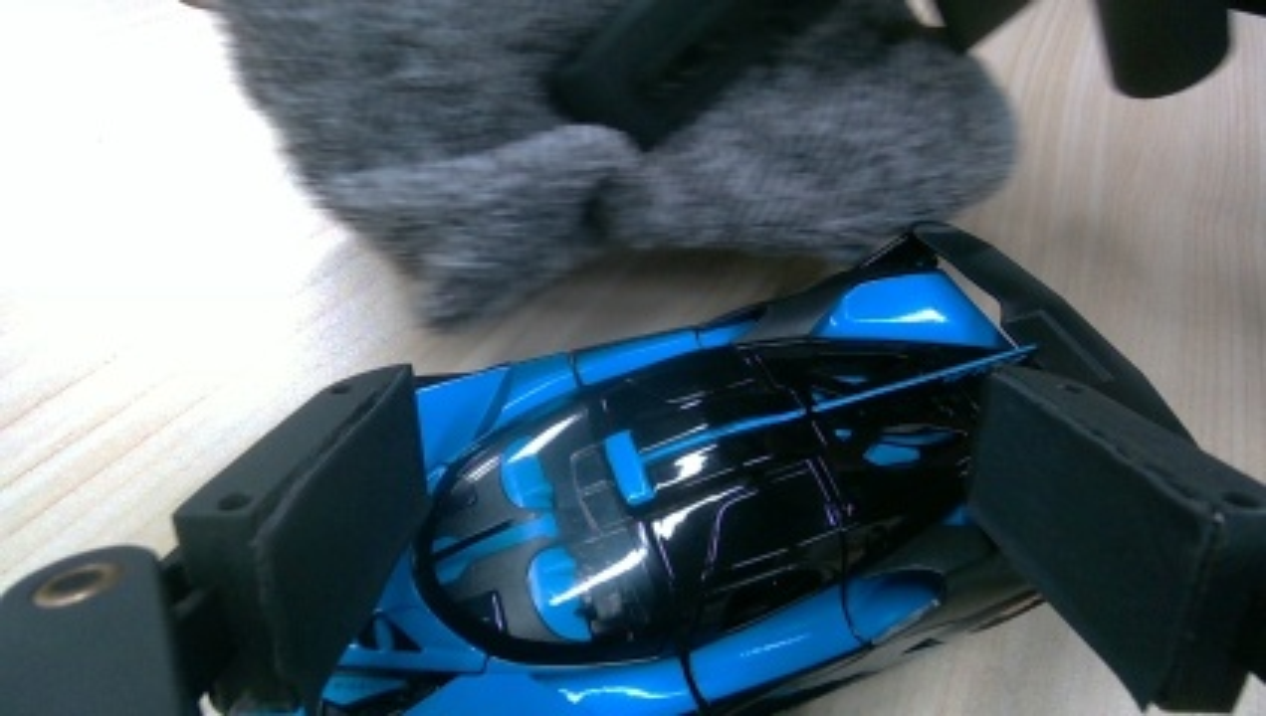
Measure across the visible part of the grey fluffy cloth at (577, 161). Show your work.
Physical size ≈ 14.3 cm
Endpoints: (294, 161), (1007, 161)
Size in pixels = 1007 - 294 = 713 px
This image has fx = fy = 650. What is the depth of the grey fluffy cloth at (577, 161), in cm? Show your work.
Depth = focal length · physical size / size in pixels = 650 · 14.3 / 713 = 13.0 cm
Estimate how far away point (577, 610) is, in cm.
8.8
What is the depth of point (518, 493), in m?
0.098
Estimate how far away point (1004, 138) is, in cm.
13.5
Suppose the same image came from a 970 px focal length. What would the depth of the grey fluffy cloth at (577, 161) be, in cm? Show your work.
Depth = focal length · physical size / size in pixels = 970 · 14.3 / 713 = 19.5 cm
